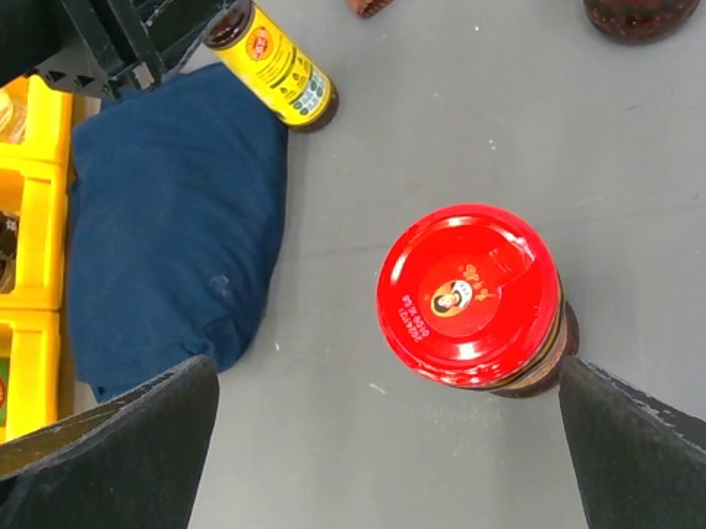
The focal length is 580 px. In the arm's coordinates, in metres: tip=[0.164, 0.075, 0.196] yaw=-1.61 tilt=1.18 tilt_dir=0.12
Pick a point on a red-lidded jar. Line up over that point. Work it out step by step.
Red-lidded jar: pixel (475, 311)
Going straight down, the gripper lands at: (448, 390)
Offset right in the image ≈ 0.012 m
Offset up in the image ≈ 0.026 m
Image right, in the arm's axes = (cos(yaw), sin(yaw)) = (cos(-1.61), sin(-1.61)) = (-0.039, -0.999)
Image up, in the arm's axes = (-sin(yaw), cos(yaw)) = (0.999, -0.039)
Move = offset right × image right + offset up × image up = 0.012 × (-0.039, -0.999) + 0.026 × (0.999, -0.039) = (0.026, -0.013) m
Goal = tip + move = (0.164, 0.075) + (0.026, -0.013) = (0.190, 0.062) m
Distance to move = √(0.026² + (-0.013)²) = 0.029 m
Already lined up (within 0.02 m)? 0.029 ≥ 0.02, so no
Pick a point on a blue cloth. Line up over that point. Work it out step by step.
Blue cloth: pixel (179, 187)
Going straight down, the gripper lands at: (448, 390)
Offset right in the image ≈ -0.210 m
Offset up in the image ≈ 0.152 m
Image right, in the arm's axes = (cos(yaw), sin(yaw)) = (cos(-1.61), sin(-1.61)) = (-0.039, -0.999)
Image up, in the arm's axes = (-sin(yaw), cos(yaw)) = (0.999, -0.039)
Move = offset right × image right + offset up × image up = -0.210 × (-0.039, -0.999) + 0.152 × (0.999, -0.039) = (0.160, 0.204) m
Goal = tip + move = (0.164, 0.075) + (0.160, 0.204) = (0.324, 0.279) m
Distance to move = √(0.160² + 0.204²) = 0.259 m
Already lined up (within 0.02 m)? 0.259 ≥ 0.02, so no
